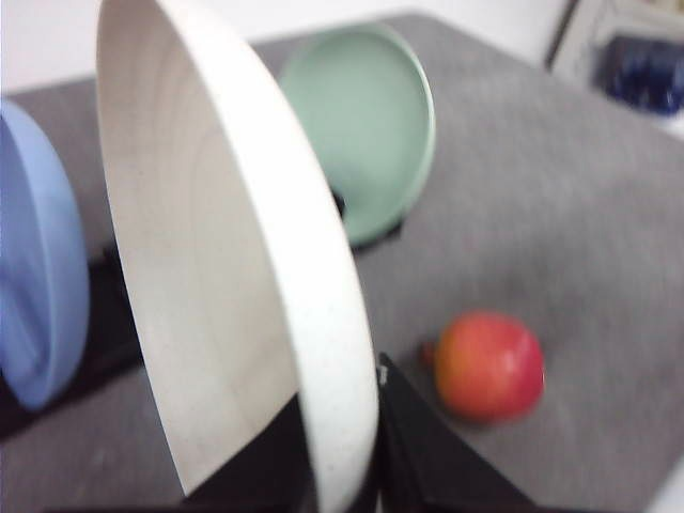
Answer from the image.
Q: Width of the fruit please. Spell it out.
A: Eight centimetres.
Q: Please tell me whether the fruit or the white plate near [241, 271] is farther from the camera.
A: The fruit.
